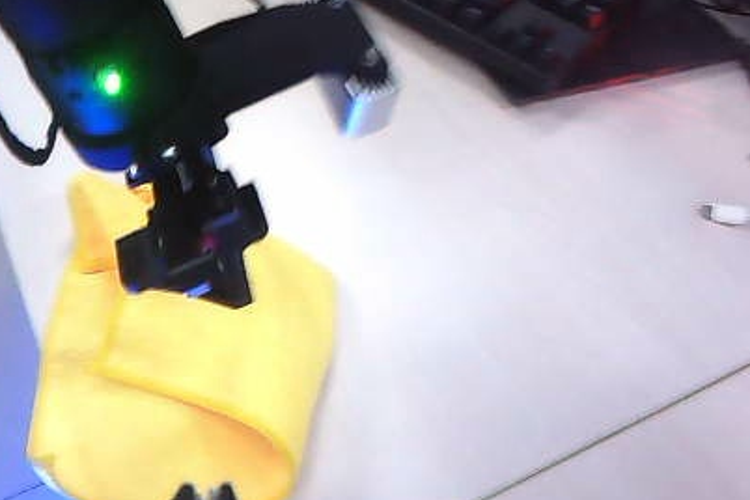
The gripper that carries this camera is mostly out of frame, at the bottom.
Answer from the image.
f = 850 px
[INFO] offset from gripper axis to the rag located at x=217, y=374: left by 3 cm, down by 23 cm
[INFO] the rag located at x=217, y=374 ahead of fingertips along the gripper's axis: 25 cm
